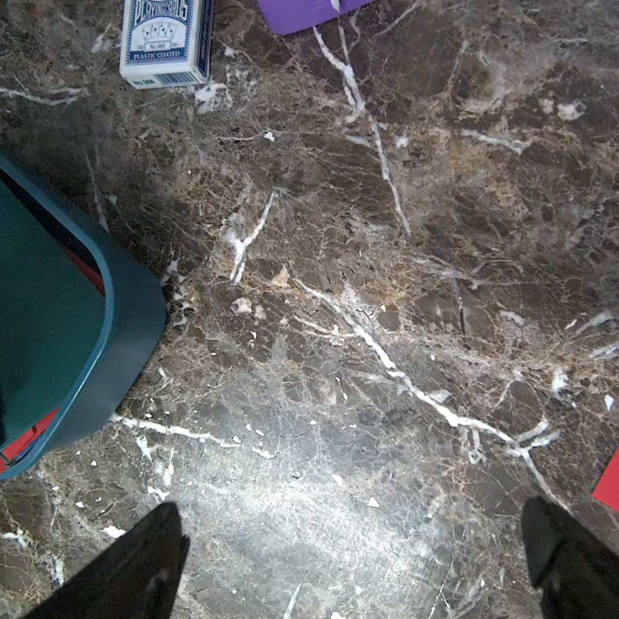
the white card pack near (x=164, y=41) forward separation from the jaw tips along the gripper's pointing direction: 0.26 metres.
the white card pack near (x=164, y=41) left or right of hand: Left.
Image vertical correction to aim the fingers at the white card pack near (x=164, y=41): Up.
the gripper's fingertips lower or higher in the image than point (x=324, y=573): Higher.
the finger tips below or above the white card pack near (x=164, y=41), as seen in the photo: Below.
